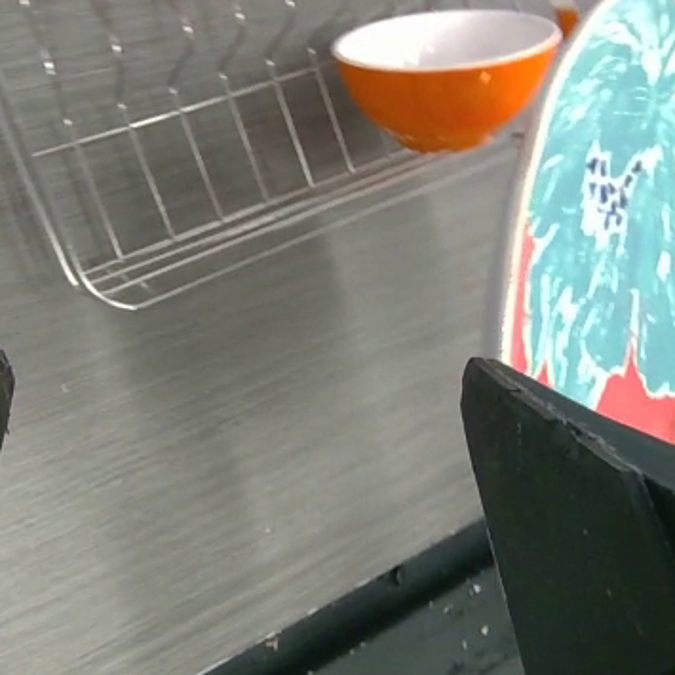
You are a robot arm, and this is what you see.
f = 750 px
- Please say which way the orange bowl at (442, 77) must be moved horizontally for it to be centred in this photo.
- Left
- Can you tell me whether moving the gripper 16 centimeters forward would leave its fingertips short of the orange bowl at (442, 77)? Reply YES or NO.
- YES
